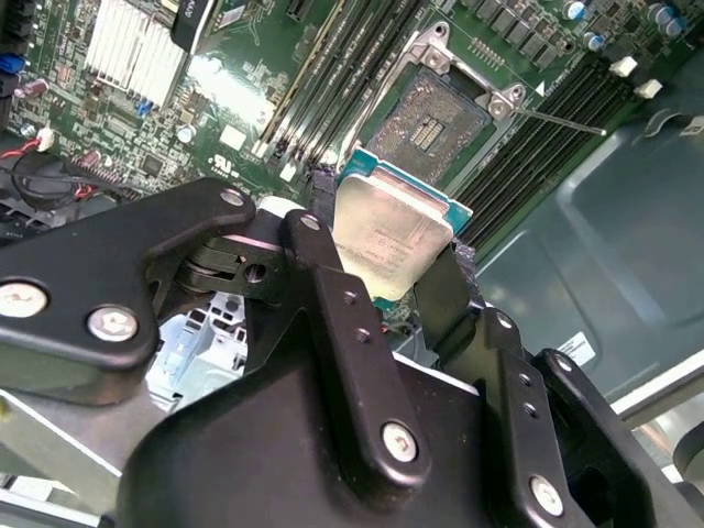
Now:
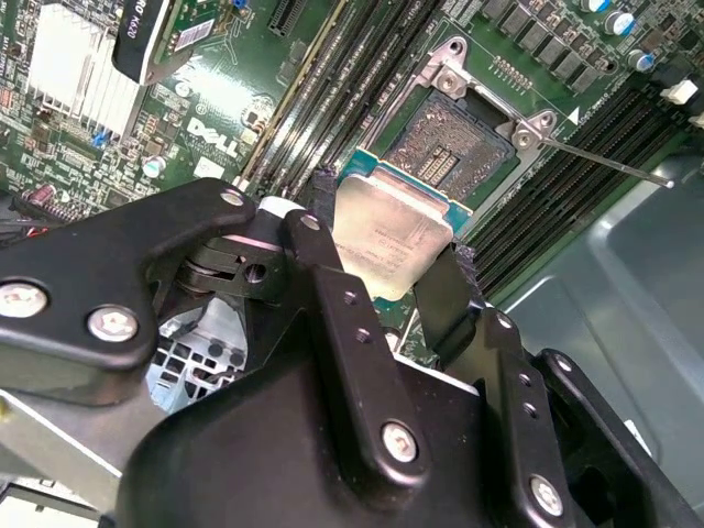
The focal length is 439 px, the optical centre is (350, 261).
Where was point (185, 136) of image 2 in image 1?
[214, 107]
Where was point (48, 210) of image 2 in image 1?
[94, 173]
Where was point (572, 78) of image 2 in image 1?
[537, 56]
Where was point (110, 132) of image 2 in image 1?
[151, 103]
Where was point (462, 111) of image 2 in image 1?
[446, 84]
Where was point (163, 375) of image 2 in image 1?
[187, 323]
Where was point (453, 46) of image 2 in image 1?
[438, 30]
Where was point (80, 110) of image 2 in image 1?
[128, 84]
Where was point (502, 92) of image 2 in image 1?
[479, 68]
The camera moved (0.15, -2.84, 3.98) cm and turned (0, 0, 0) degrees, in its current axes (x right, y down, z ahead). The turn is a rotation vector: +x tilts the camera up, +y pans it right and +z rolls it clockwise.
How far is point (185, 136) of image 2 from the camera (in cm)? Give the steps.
Same point in image 1: (214, 107)
Lens distortion: small
Without the rotation = (214, 107) rotated by (0, 0, 0) degrees = (214, 107)
Parallax in x = 214 - 185 = 29 px
Pixels from centre = 214 - 350 = -136 px
Depth = (focal length * move right - pixels from centre * move ahead) / parallax = (439 * 0.15 - (-136) * 3.98) / 29 = (65.85 - (-541.28)) / 29 = 607.13 / 29 = 20.9 cm
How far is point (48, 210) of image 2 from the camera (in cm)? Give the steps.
Same point in image 1: (94, 173)
Lens distortion: small
Without the rotation = (94, 173) rotated by (0, 0, 0) degrees = (94, 173)
Parallax in x = 94 - 48 = 46 px
Pixels from centre = 94 - 350 = -256 px
Depth = (focal length * move right - pixels from centre * move ahead) / parallax = (439 * 0.15 - (-256) * 3.98) / 46 = (65.85 - (-1018.88)) / 46 = 1084.73 / 46 = 23.6 cm
